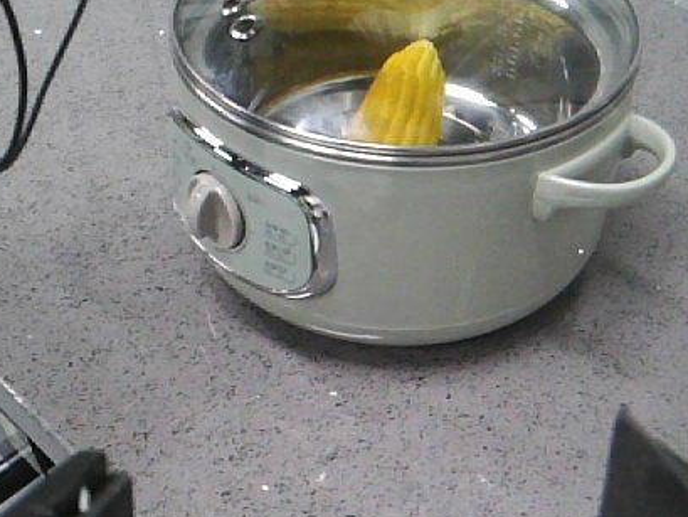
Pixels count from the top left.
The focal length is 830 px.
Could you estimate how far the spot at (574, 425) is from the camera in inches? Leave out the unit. 16.2
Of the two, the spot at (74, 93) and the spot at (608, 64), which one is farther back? spot at (74, 93)
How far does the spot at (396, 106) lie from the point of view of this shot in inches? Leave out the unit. 18.0
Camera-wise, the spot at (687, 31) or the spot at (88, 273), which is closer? spot at (88, 273)
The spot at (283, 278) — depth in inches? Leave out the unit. 15.5
